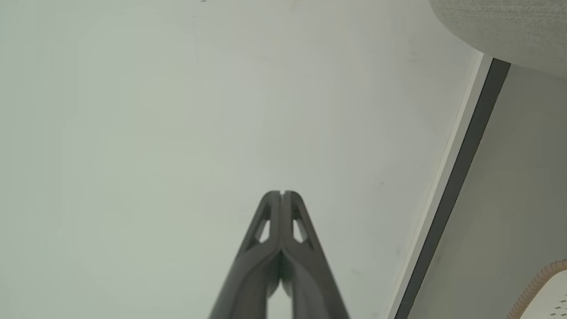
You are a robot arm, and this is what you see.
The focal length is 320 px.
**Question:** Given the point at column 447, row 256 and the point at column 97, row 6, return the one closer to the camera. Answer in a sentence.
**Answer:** Of the point at column 447, row 256 and the point at column 97, row 6, nearest the camera position is the point at column 97, row 6.

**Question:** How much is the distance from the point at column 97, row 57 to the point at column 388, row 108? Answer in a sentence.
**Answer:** The segment joining the point at column 97, row 57 and the point at column 388, row 108 has a length of 560 millimeters.

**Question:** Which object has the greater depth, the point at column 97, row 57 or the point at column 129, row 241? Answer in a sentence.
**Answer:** For the point at column 97, row 57 versus the point at column 129, row 241, the deeper object is the point at column 129, row 241.

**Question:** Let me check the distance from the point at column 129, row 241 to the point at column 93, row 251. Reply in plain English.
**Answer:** Straight-line distance, the point at column 129, row 241 to the point at column 93, row 251: 94 millimeters.

